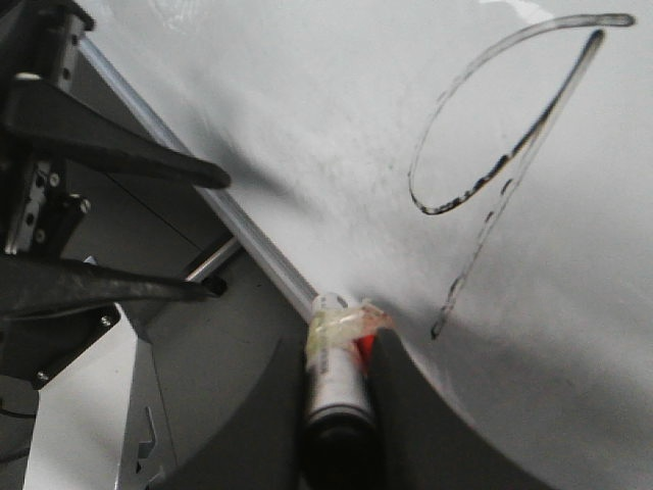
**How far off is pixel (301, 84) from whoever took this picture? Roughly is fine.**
It's roughly 25 centimeters from the lens.

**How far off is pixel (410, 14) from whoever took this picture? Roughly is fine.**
It's roughly 19 centimeters from the lens.

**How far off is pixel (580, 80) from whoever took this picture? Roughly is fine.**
It's roughly 15 centimeters from the lens.

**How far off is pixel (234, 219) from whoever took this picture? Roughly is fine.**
It's roughly 34 centimeters from the lens.

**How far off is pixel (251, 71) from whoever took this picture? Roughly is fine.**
It's roughly 28 centimeters from the lens.

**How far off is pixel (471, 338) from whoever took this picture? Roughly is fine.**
It's roughly 20 centimeters from the lens.

